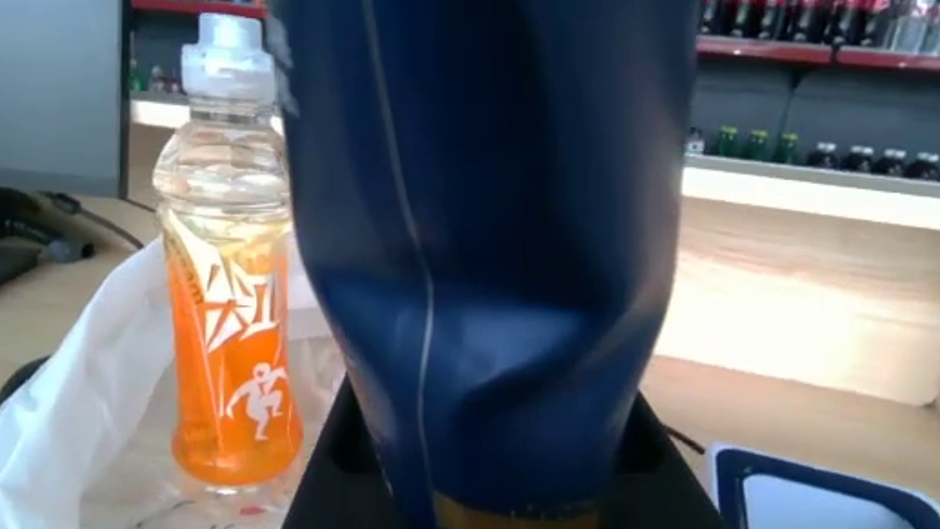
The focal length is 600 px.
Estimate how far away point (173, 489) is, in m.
0.314
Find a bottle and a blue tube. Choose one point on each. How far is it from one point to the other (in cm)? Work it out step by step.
Bottle: at (219, 179), depth: about 25.2 cm
Blue tube: at (490, 224), depth: about 4.7 cm
Offset across the image: about 10.7 cm
Depth offset = 25.2 - 4.7 = 20.5 cm
Straight-line distance = sqrt(offset across the image^2 + depth offset^2) = sqrt(10.7^2 + 20.5^2) = 23.1 cm
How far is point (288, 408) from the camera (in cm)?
31.2
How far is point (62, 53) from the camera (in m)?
0.478
